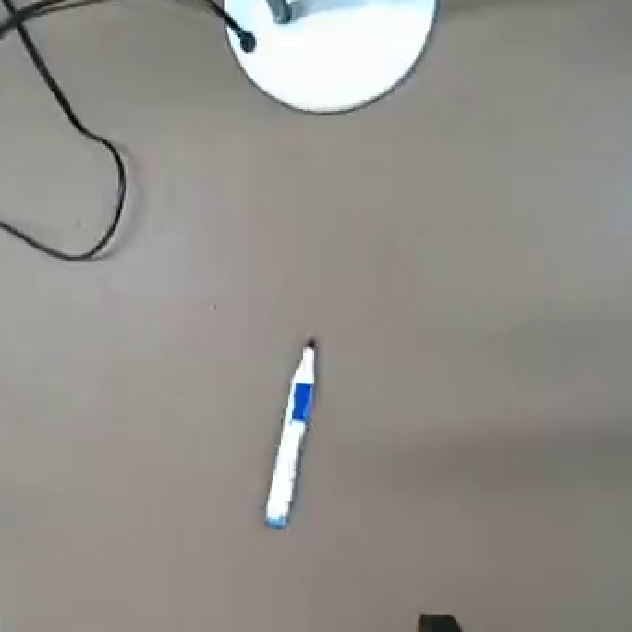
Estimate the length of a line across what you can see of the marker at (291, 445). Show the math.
Actual span ≈ 13.7 cm
Endpoints: (275, 527), (312, 341)
Span in pixels = √((312 − 275)² + (527 − 341)²) = 190 px
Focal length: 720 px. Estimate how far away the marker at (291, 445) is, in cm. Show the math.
Distance from the camera = focal length × actual span ÷ span in pixels = 720 × 13.7 ÷ 190 = 51.9 cm
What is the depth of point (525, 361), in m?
0.492
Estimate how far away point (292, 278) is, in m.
0.504
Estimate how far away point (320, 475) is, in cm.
51.8
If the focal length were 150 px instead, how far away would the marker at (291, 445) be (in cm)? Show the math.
Distance from the camera = focal length × actual span ÷ span in pixels = 150 × 13.7 ÷ 190 = 10.8 cm
